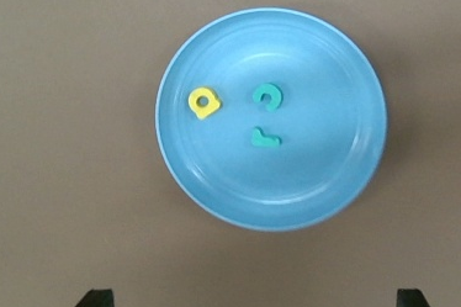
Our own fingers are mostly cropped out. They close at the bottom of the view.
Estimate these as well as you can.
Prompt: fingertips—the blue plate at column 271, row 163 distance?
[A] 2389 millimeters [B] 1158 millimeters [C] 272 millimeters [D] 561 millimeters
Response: [C]

